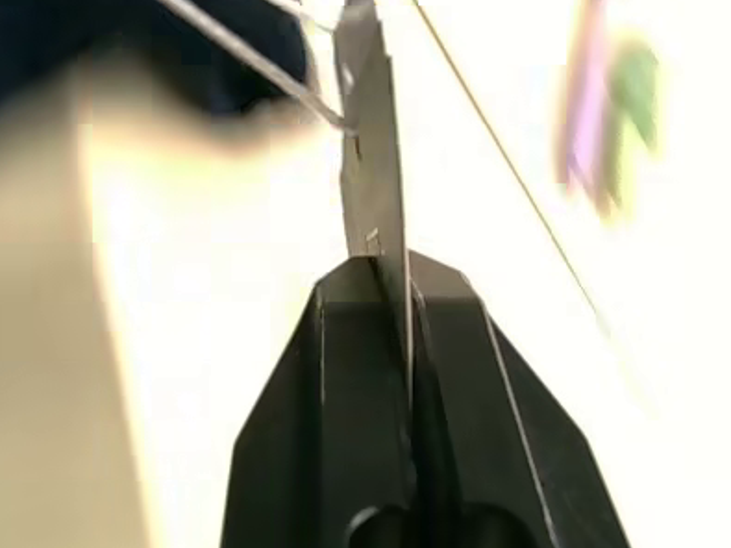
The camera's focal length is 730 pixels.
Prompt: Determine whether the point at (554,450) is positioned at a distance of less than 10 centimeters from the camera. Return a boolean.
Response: true

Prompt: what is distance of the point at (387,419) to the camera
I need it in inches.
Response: 2.6 inches or so.

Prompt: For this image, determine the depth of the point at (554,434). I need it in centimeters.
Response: 6.7 centimeters.

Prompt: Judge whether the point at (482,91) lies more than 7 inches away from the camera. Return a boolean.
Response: true

